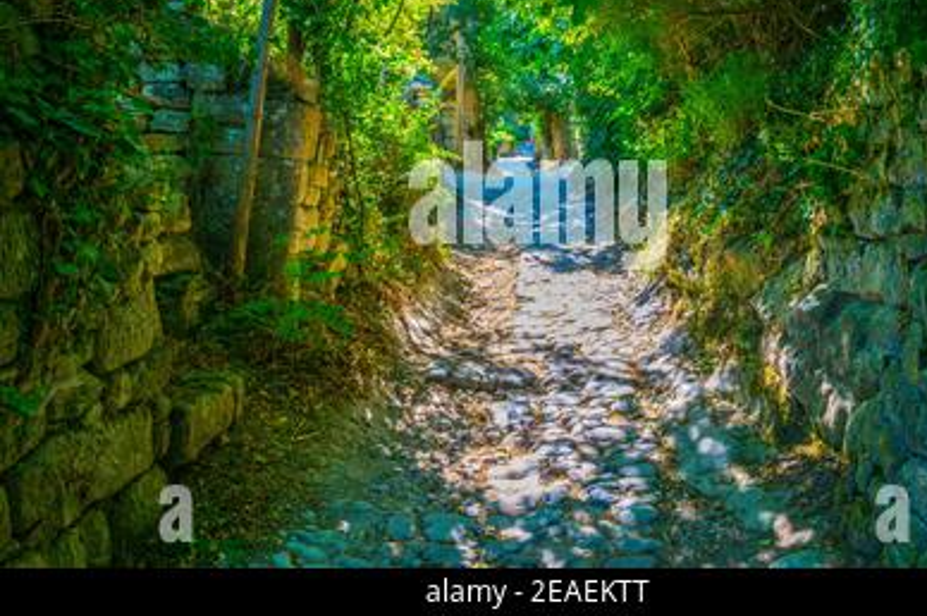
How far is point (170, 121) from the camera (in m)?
5.602
